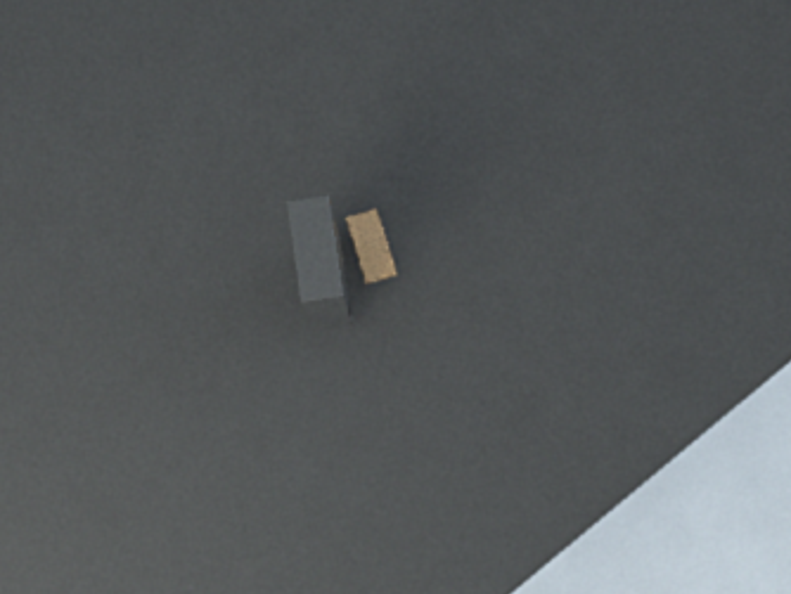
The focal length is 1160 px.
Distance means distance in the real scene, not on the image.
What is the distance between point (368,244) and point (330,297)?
~16.0 cm.

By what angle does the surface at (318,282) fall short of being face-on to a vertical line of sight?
~0 deg.

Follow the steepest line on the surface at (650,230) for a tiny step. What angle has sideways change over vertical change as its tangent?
~90 deg.

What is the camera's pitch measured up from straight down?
~10 deg.

